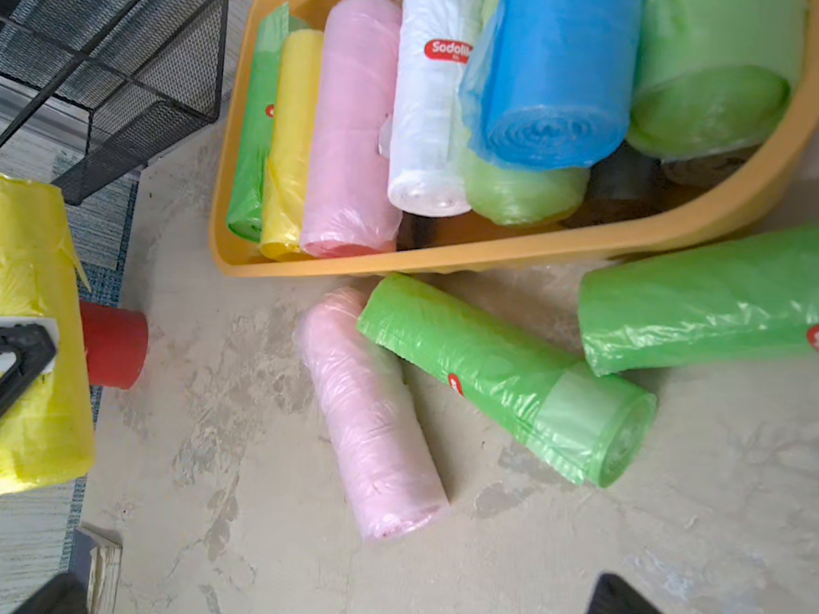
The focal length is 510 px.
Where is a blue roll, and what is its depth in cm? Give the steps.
Position in the image: (566, 27)
Opposite edges: (500, 4), (639, 21)
Size in the image = sqrt((639 - 500)^2 + (21 - 4)^2) = 140 px
Actual size ≈ 4.3 cm
Depth = focal length * actual size / size in the image = 510 * 4.3 / 140 = 15.7 cm
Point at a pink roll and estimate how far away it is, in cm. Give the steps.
Position in the image: (388, 471)
Opposite edges: (328, 426), (411, 398)
Size in the image = sqrt((411 - 328)^2 + (426 - 398)^2) = 88 px
Actual size ≈ 5.1 cm
Depth = focal length * actual size / size in the image = 510 * 5.1 / 88 = 29.6 cm
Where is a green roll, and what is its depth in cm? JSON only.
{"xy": [581, 417], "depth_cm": 21.0}
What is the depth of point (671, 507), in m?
0.217
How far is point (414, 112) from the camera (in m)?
0.242
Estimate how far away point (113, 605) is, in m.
0.551
